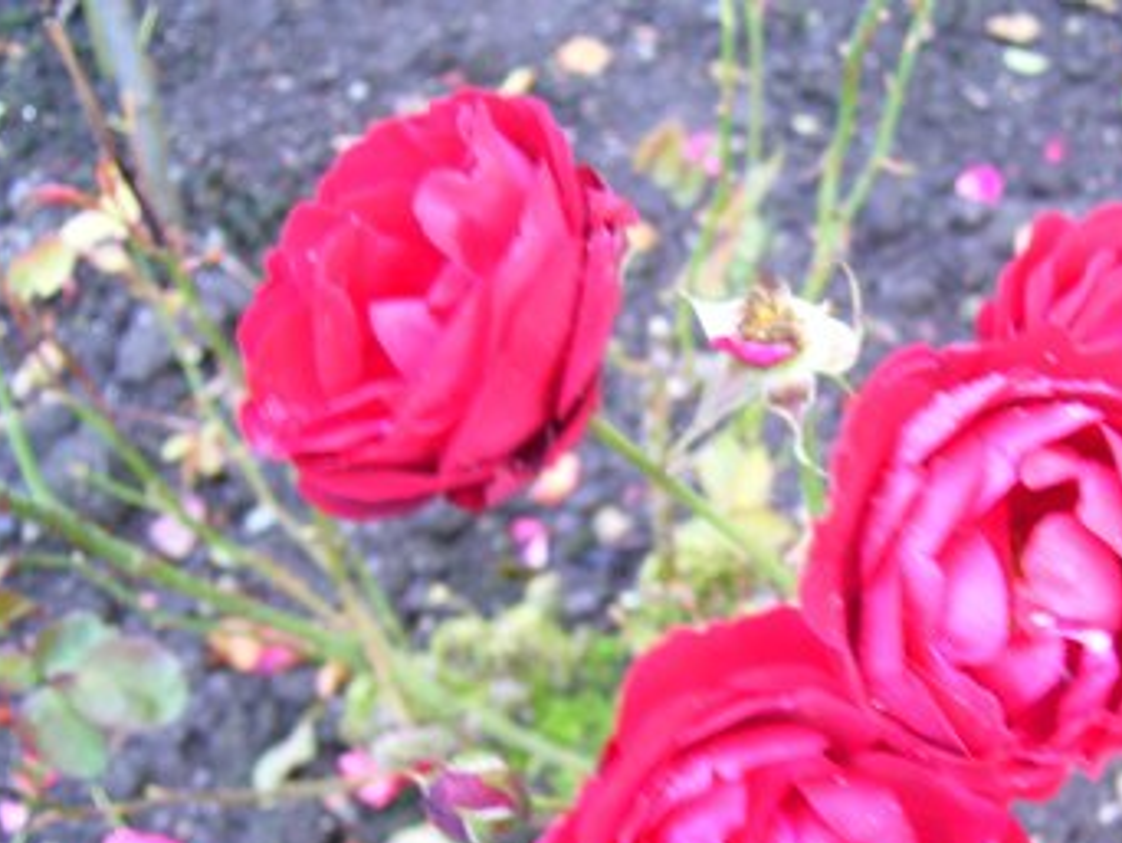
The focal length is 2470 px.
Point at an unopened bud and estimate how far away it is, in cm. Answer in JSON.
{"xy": [477, 798], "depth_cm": 45.2}
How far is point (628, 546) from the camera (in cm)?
71.4
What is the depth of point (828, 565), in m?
0.37
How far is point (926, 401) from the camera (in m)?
0.37
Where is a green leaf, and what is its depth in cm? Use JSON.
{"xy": [129, 687], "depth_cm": 52.2}
